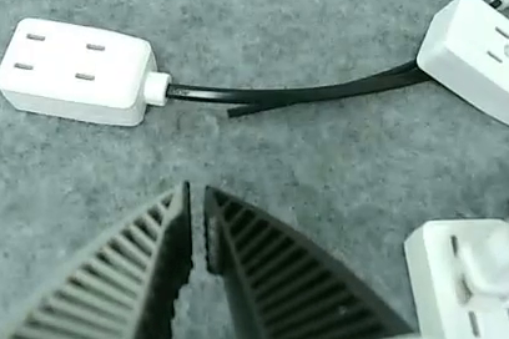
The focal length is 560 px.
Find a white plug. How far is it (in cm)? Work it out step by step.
Position in the image: (64, 70)
Edges: (3, 59), (166, 88)
Size in pixels = √((166 − 3)² + (88 − 59)²) = 166 px
Actual size ≈ 5.6 cm
Depth = focal length × actual size / size in pixels = 560 × 5.6 / 166 = 18.9 cm
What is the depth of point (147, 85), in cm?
19.7
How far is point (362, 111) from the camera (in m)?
0.22
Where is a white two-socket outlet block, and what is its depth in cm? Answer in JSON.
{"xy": [492, 337], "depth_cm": 15.8}
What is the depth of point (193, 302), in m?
0.17
